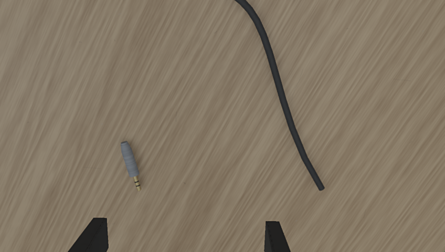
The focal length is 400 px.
Prompt: How much reach is still needed along the approach axis to get level with the plug? Answer in centimetres.
Response: 14.6cm

Prompt: Am I to the right of the plug, meaning I should slide left? Write 1 for yes and 0 for no.
Response: 1

